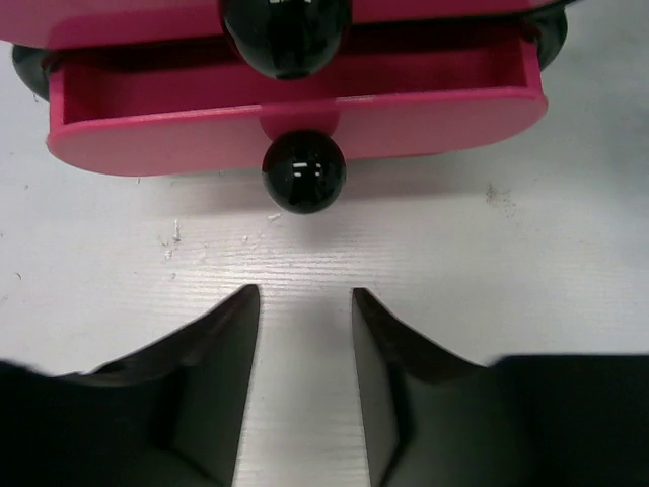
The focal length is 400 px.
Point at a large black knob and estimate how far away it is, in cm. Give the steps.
Pixel: (287, 38)
Edges: (229, 39), (342, 39)
Apparent size = 342 − 229 = 113 px
Real size ≈ 2.5 cm
Distance from the camera = focal length × real size ÷ apparent size = 400 × 2.5 ÷ 113 = 8.8 cm
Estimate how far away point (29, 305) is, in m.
0.231
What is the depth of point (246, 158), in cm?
16.5
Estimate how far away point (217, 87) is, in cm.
15.9
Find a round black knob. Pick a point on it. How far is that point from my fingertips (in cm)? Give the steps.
Where the fingertips would meet: at (305, 295), depth ≈ 14.9 cm
Round black knob: at (302, 167), depth ≈ 13.0 cm
Forward = object depth − fingertip depth = 13.0 − 14.9 = -1.9 cm
Right of the fingertips ≈ 0.0 cm
Down from the fingertips ≈ -4.4 cm
Straight-line distance = √(forward² + right² + down²) = √((-1.9)² + 0.0² + (-4.4)²) = 4.8 cm
